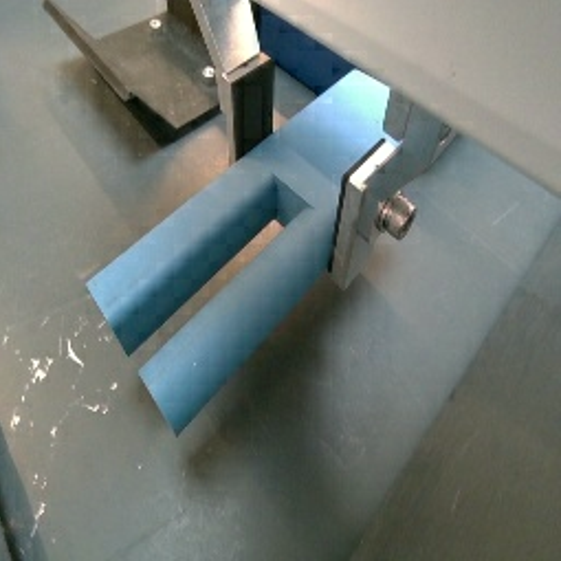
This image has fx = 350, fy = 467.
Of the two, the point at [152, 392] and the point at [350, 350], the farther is the point at [350, 350].
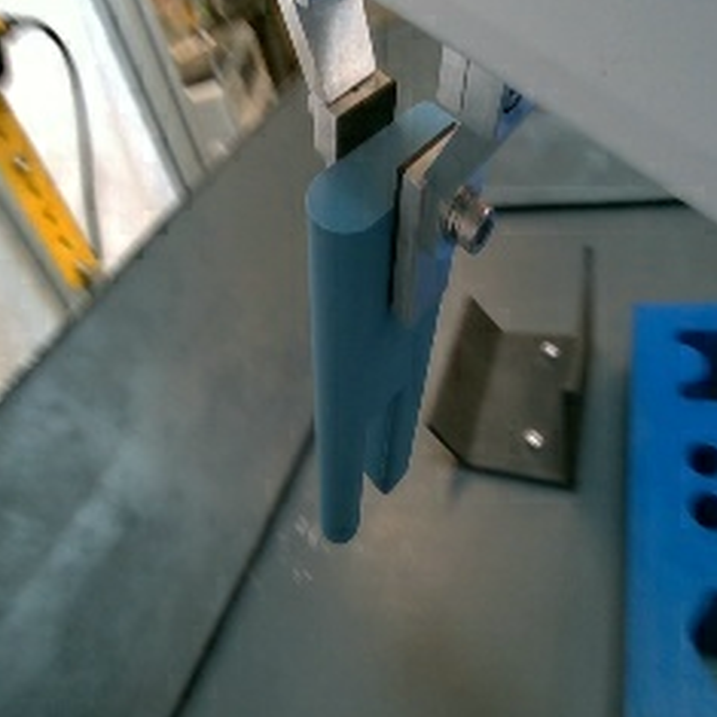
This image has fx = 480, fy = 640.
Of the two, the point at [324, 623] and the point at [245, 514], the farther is the point at [245, 514].
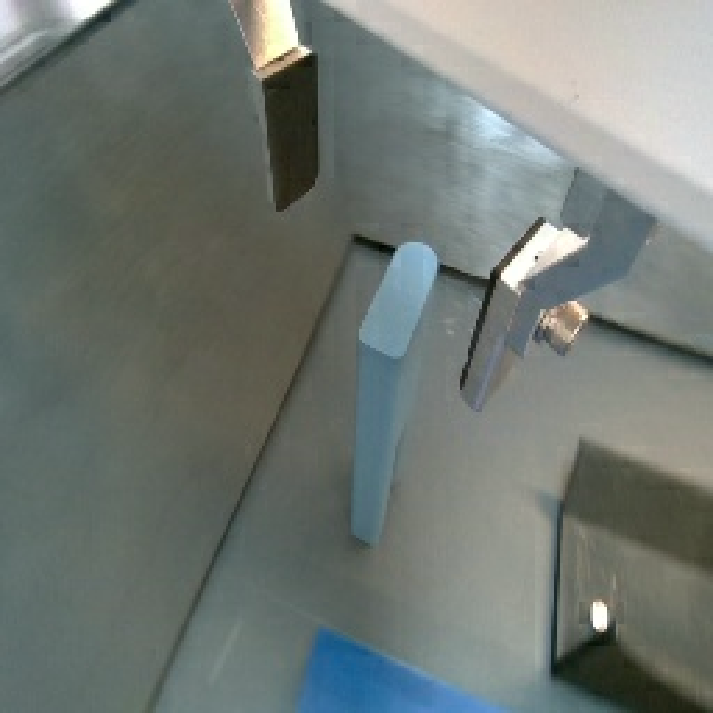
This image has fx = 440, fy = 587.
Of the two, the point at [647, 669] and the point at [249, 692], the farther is the point at [249, 692].
